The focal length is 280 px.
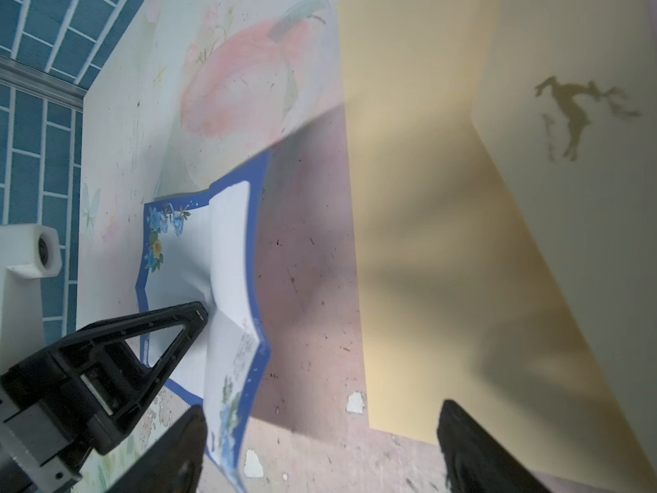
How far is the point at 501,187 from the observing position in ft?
0.369

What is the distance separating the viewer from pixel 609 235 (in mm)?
93

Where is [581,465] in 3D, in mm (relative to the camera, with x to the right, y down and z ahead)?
(83, 68, 91)

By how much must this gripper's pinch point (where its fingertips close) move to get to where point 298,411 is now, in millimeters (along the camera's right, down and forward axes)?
(-14, 38, 70)

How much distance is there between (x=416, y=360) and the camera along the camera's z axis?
12.5 centimetres

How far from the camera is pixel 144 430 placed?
0.933 ft

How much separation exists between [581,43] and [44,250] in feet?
0.944

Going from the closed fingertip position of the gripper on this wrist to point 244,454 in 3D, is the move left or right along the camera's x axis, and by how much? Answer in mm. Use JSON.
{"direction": "left", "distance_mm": 55}

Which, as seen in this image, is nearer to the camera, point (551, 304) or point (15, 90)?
point (551, 304)

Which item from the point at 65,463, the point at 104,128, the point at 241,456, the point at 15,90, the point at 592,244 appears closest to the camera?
the point at 592,244

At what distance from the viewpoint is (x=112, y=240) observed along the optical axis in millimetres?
377

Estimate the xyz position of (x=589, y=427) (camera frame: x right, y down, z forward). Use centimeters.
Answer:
(8.5, 5.5, 9.1)

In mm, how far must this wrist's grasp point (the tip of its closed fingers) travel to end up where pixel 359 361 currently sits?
53

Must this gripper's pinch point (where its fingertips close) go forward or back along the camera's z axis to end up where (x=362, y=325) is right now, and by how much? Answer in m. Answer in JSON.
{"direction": "forward", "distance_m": 0.050}

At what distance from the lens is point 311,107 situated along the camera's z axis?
0.570 ft

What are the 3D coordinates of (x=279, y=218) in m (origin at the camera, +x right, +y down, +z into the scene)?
(-0.033, -0.017, 0.184)

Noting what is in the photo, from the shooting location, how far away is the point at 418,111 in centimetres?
13.4

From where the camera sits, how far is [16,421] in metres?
0.128

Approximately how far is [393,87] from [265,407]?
0.192 m

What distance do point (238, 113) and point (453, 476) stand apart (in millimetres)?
237

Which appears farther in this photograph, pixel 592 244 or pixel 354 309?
pixel 354 309

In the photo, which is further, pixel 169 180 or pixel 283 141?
pixel 169 180

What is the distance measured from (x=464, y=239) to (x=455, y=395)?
2.38 inches

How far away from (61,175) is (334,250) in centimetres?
65.0

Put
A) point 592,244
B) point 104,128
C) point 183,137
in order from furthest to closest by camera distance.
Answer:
1. point 104,128
2. point 183,137
3. point 592,244

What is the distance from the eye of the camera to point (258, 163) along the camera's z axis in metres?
0.200

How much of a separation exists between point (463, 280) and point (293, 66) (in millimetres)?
162
